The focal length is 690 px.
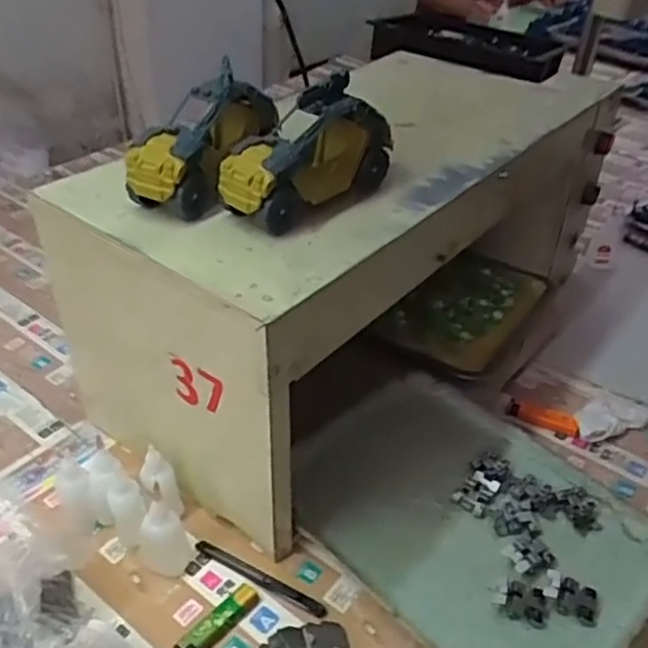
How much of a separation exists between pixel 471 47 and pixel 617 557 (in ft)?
4.220

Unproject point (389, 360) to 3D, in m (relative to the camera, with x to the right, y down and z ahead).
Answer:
(0.075, 0.042, 0.803)

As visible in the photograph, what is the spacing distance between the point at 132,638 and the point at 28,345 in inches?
16.93

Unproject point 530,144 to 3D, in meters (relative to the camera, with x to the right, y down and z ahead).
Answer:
(0.213, -0.186, 0.715)

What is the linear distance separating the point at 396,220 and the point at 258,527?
0.305 metres

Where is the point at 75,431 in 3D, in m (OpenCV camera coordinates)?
(-0.272, 0.117, 0.758)

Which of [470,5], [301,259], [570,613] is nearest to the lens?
[301,259]

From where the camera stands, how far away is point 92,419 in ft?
2.524

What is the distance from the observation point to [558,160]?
0.802m

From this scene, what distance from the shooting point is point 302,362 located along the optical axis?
0.520 m

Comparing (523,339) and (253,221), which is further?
(523,339)

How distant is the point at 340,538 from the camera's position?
63.0 cm

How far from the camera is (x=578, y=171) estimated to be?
2.872 feet

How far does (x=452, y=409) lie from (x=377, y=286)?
253 millimetres

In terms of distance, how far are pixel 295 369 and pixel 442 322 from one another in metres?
0.396

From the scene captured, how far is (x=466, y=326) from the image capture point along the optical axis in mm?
868

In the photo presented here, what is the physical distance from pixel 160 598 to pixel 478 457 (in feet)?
1.089

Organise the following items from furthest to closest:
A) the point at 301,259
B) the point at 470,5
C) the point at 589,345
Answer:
1. the point at 470,5
2. the point at 589,345
3. the point at 301,259

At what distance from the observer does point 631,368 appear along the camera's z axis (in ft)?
2.853

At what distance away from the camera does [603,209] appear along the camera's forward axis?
44.46 inches

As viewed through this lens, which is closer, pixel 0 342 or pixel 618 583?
pixel 618 583

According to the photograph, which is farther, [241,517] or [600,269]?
[600,269]

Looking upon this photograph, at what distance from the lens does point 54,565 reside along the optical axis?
547 mm
